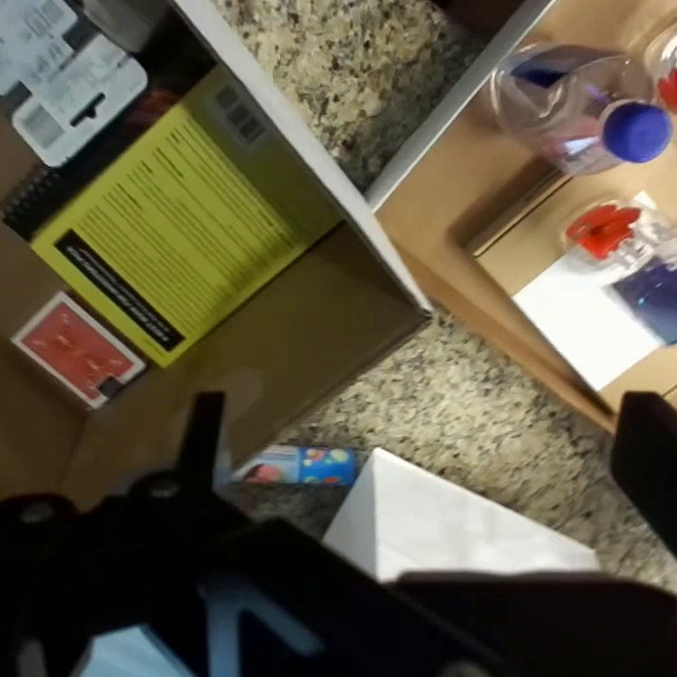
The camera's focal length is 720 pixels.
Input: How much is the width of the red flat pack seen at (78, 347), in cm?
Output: 9.1
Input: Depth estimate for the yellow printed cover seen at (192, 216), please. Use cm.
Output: 52.5
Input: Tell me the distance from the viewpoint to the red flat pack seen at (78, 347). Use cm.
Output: 58.4
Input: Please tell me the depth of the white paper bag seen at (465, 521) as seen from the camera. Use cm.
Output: 62.3
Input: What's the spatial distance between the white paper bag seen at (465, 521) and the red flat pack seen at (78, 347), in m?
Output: 0.361
